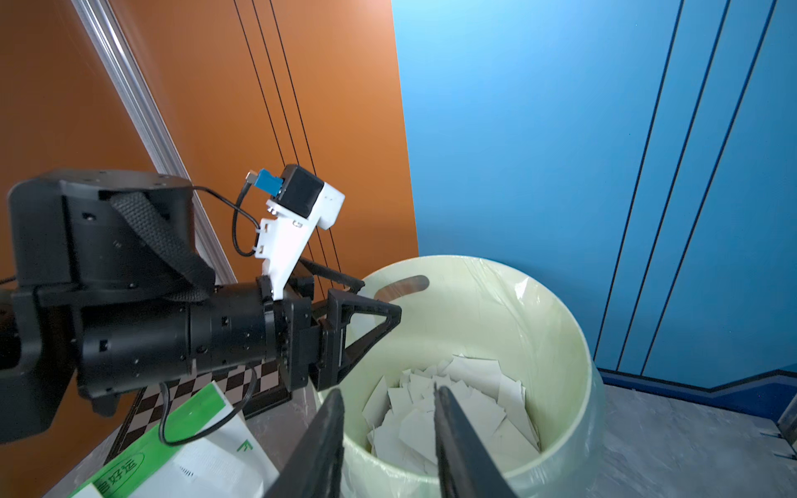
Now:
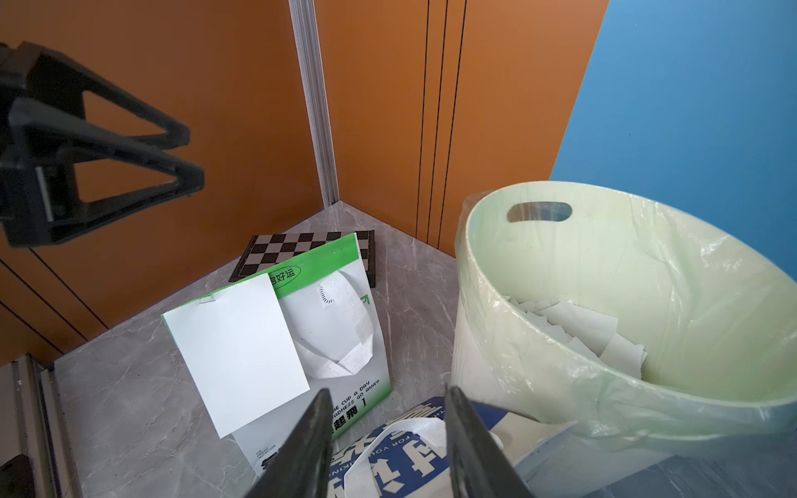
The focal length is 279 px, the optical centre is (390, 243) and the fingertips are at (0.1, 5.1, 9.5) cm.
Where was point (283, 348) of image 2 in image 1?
out of view
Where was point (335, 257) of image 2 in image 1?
[191, 420]
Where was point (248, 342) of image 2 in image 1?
out of view
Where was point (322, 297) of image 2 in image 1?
[184, 472]
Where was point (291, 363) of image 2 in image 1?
out of view
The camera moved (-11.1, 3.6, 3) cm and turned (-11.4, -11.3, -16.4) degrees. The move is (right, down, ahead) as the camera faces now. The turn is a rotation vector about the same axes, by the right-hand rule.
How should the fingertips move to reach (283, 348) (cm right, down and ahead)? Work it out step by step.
In image 1: out of view, so can't triangulate
Depth ≈ 28.7 cm
Right of the camera ≈ -11.0 cm
Down from the camera ≈ 10.1 cm
From the fingertips = (right, down, depth) - fingertips = (-11.0, 10.1, 28.7) - (0.1, 5.1, 9.5) = (-11.1, 5.0, 19.2) cm
Between the fingers? no
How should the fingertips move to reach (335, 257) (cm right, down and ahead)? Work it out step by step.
In image 1: (191, 420)
Lens distortion: small
Corrected for the turn = (191, 420) rotated by (11.4, 11.3, 16.4) degrees = (249, 293)
Shift in x = 249 - 335 = -86 px
Pixels from centre = 249 - 390 = -141 px
Depth = (focal length * move right - pixels from centre * move ahead) / shift = (279 * (-11.1) - (-141) * 3) / (-86) = (-3096.9 - (-423)) / (-86) = -2673.9 / (-86) = 31.1 cm
Right of the camera = (x - centre x) * depth / focal length = (335 - 390) * 31.1 / 279 = -6.1 cm
Down from the camera = (y - centre y) * depth / focal length = (257 - 243) * 31.1 / 279 = 1.6 cm
From the fingertips = (right, down, depth) - fingertips = (-6.1, 1.6, 31.1) - (0.1, 5.1, 9.5) = (-6.2, -3.5, 21.6) cm
Between the fingers? no
